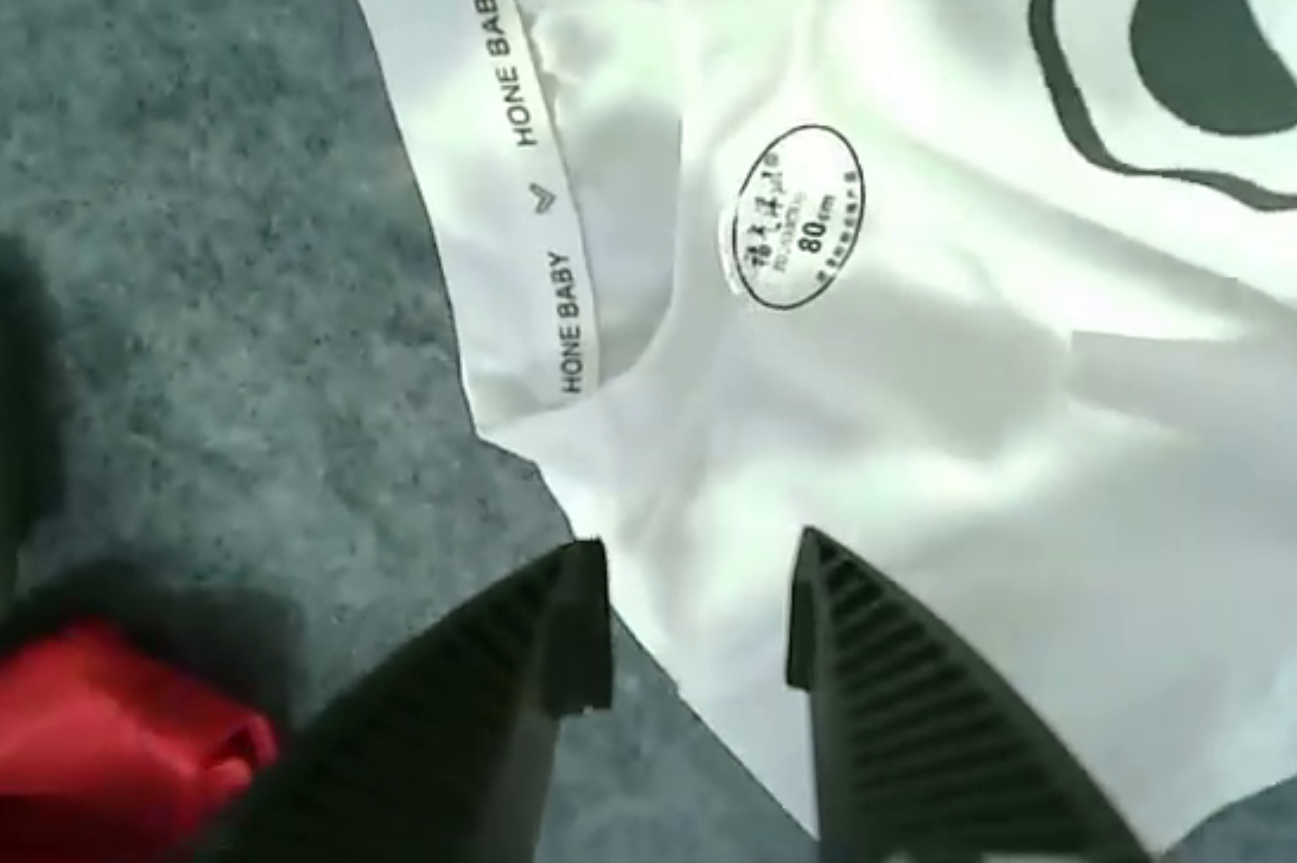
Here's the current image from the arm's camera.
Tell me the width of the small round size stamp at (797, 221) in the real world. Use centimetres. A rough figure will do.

Something like 2 centimetres.

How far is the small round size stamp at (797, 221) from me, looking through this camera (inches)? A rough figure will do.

The small round size stamp at (797, 221) sits about 8 inches away.

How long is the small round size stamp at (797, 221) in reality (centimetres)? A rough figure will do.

3 centimetres end to end.

